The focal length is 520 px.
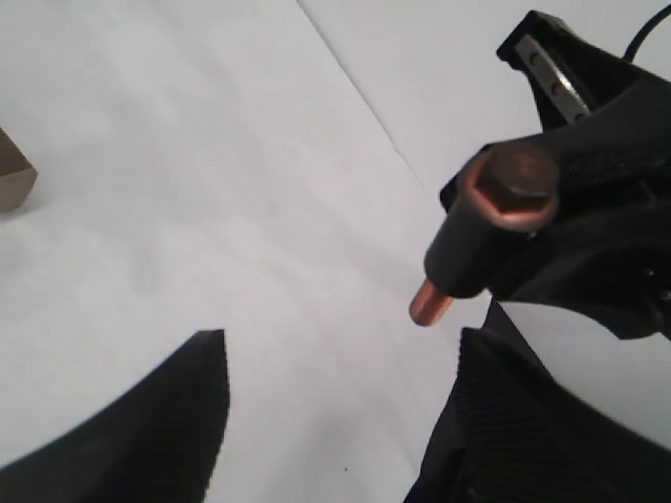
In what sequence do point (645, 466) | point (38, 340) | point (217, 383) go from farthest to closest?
point (38, 340) → point (217, 383) → point (645, 466)

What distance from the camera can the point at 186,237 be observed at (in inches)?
18.76

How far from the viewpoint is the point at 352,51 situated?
0.791m

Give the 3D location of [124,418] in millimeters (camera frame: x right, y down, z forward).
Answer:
(-32, 29, 79)

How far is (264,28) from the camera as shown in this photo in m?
0.727

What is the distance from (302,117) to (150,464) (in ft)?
2.099

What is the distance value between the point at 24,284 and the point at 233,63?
1.247 feet

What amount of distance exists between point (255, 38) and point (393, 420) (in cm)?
51.3

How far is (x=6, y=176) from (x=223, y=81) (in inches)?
12.64

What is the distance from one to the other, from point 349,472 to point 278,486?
8.1cm

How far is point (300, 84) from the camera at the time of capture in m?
0.721

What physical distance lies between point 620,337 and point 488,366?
3.43 inches

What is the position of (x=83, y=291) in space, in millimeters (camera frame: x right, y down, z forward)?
(-190, 47, 392)

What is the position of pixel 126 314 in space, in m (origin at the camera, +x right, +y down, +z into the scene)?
(-0.163, 0.067, 0.406)

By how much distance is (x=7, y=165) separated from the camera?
1.194 feet

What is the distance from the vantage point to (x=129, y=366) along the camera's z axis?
390 millimetres

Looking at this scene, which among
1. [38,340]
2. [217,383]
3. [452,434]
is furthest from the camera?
[452,434]

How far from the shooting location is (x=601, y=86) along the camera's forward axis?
17.6 centimetres

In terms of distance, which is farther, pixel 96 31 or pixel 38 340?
pixel 96 31

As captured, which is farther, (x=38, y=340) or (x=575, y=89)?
(x=38, y=340)

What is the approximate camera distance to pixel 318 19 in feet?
2.618

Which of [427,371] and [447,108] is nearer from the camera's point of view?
[427,371]

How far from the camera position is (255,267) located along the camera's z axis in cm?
51.4
